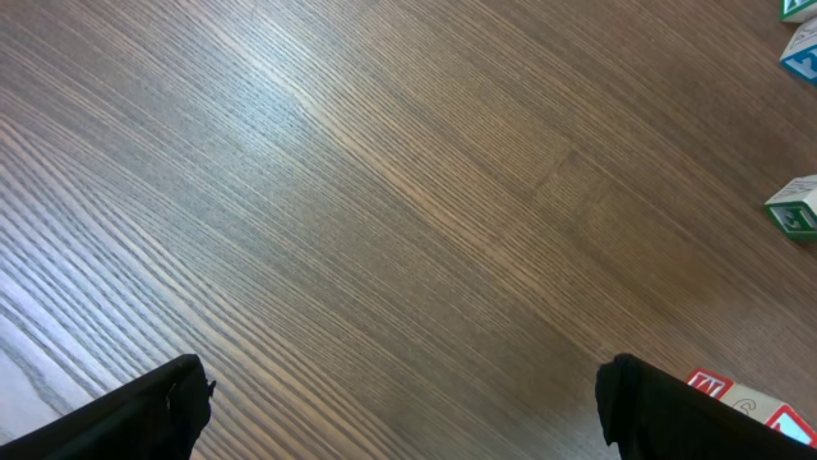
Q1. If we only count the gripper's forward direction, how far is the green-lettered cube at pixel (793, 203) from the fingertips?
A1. About 7.1 in

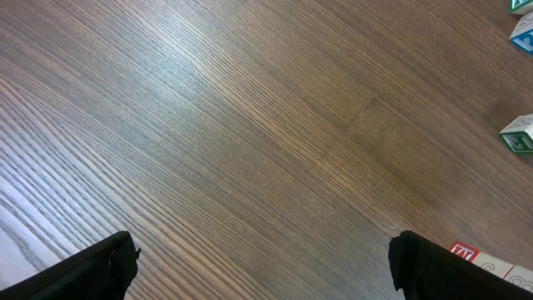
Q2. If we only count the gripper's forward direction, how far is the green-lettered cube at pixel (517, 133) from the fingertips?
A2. About 7.1 in

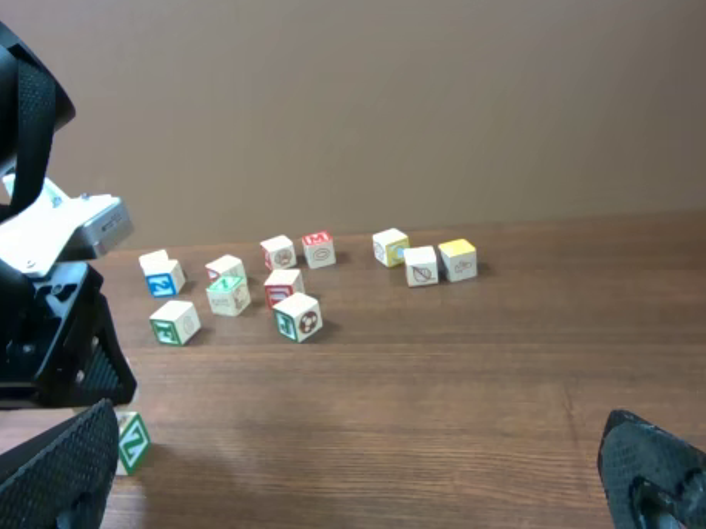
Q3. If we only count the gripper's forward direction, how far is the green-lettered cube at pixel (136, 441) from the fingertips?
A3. About 7.1 in

